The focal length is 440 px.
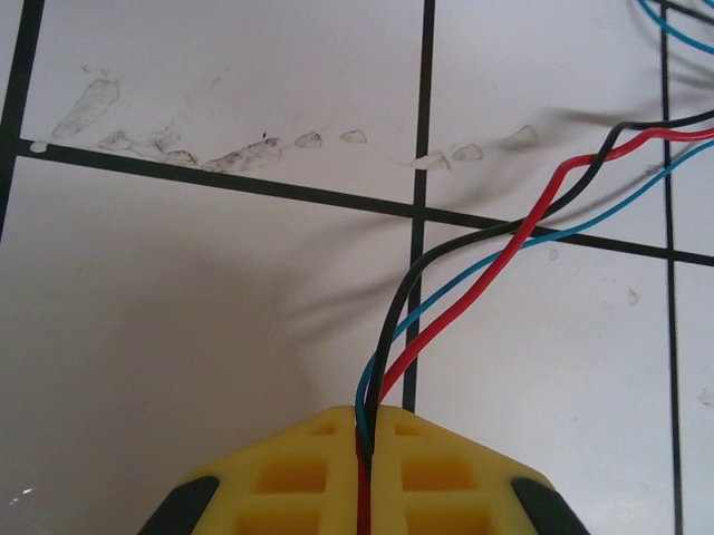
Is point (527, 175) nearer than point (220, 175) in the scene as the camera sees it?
No

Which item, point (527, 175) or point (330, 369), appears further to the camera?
point (527, 175)

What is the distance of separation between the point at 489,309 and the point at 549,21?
0.337 ft

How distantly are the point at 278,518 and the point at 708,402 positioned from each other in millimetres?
165

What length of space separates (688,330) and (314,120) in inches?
5.81

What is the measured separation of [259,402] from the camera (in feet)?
0.350

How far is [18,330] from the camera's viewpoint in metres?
0.093

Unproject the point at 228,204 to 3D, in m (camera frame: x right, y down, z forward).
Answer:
(-0.031, -0.016, 0.109)

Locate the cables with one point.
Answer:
(524,231)

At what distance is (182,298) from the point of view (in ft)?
0.340

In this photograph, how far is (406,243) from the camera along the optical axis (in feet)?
0.405

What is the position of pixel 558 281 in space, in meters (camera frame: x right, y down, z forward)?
(0.064, 0.004, 0.139)

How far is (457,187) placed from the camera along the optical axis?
13.1 cm

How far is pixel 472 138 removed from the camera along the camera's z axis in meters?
0.135

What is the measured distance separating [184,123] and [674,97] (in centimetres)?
17.5

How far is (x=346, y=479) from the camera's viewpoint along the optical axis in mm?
64

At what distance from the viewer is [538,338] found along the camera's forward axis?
0.440 ft

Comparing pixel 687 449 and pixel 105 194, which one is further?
pixel 687 449
